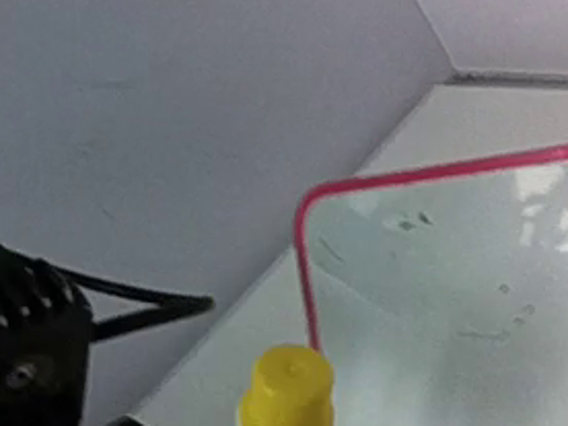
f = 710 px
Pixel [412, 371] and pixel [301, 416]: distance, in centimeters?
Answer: 25.3
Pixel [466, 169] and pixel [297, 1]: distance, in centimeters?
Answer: 59.4
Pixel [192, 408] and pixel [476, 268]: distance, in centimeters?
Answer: 49.2
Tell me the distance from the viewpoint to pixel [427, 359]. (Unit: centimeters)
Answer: 31.3
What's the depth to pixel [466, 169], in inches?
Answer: 11.2
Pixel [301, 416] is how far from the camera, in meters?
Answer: 0.078
